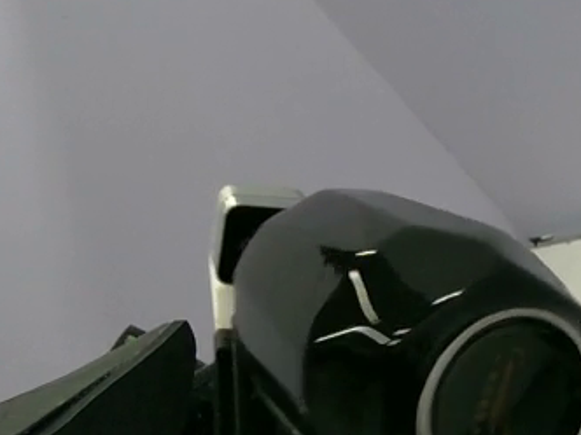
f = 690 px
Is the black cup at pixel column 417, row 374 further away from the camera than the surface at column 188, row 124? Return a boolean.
False

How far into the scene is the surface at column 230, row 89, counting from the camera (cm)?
Roughly 95.0 cm

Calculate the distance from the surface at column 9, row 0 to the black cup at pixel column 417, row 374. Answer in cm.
Roughly 85.9 cm

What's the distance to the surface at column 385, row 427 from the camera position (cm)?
Roughly 14.0 cm

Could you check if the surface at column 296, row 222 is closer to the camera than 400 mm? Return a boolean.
True

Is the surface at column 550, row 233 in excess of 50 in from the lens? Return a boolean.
False

